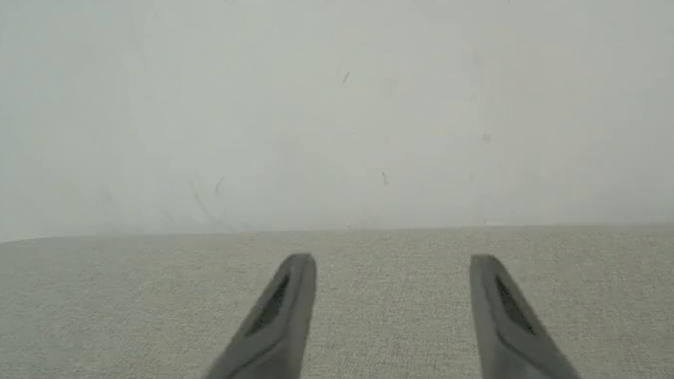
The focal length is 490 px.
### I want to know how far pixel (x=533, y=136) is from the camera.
522 mm

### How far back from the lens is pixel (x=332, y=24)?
525 mm

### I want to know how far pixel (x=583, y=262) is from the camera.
354 mm

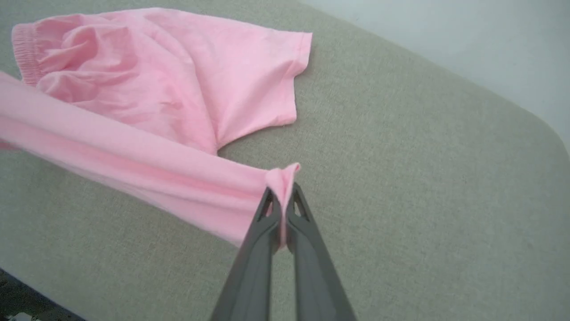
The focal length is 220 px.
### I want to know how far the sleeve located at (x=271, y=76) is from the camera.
252 mm

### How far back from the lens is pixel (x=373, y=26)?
459 mm

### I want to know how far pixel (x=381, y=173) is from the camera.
245 mm

